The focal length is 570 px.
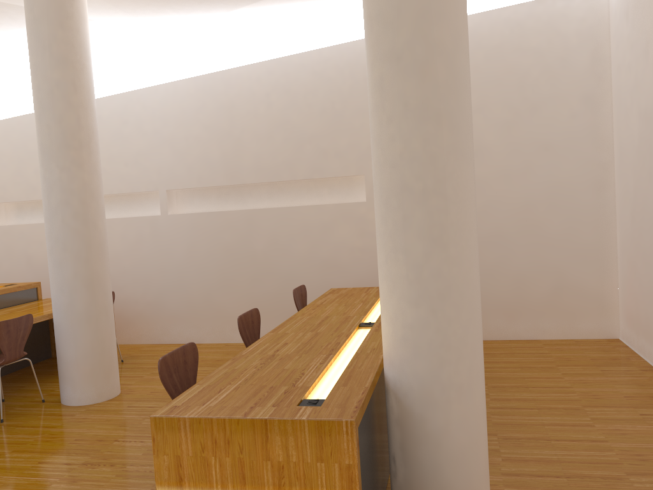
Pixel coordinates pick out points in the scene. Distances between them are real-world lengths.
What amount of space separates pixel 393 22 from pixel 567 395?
2.76 m

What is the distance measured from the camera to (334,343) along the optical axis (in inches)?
118

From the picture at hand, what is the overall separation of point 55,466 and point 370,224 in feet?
11.1

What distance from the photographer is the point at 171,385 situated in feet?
8.64

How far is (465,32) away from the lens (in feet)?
7.42

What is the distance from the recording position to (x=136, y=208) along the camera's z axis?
628cm

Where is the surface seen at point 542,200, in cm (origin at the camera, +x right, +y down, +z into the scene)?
(197, -41, 515)

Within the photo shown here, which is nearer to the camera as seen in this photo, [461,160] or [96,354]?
[461,160]

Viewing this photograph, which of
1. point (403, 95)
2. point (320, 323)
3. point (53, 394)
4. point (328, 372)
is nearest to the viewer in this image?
point (403, 95)

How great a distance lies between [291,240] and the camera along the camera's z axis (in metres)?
5.70

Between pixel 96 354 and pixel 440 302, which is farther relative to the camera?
pixel 96 354

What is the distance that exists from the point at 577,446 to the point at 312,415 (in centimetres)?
175

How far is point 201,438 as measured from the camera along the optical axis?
202cm

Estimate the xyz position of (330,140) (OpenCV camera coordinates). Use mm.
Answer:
(34, -1021, 5540)

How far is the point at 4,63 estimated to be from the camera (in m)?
6.40

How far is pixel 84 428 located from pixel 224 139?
3.13 metres

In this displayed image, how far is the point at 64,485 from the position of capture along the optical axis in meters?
2.89

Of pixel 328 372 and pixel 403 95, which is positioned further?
pixel 328 372

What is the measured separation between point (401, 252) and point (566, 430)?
1.72 metres

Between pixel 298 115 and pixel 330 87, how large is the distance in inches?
16.5

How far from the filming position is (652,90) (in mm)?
3991

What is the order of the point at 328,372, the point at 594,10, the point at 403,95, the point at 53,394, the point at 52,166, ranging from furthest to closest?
1. the point at 594,10
2. the point at 53,394
3. the point at 52,166
4. the point at 328,372
5. the point at 403,95

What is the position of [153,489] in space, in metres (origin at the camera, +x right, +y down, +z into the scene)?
(-0.85, 1.20, 2.78)
